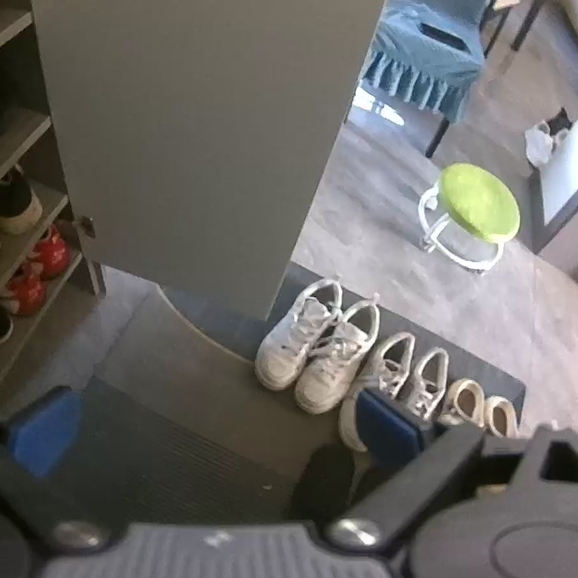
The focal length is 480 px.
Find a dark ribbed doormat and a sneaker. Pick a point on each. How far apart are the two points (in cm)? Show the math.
Dark ribbed doormat: at (133, 466), depth ≈ 89.2 cm
Sneaker: at (283, 353), depth ≈ 100.9 cm
Difference in the image plane ≈ 37.5 cm
Depth difference = 100.9 - 89.2 = 11.7 cm
Distance = √(difference in the image plane² + depth difference²) = √(37.5² + 11.7²) = 39.3 cm
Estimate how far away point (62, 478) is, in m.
0.86
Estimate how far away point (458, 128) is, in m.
1.62
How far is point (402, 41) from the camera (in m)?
1.18
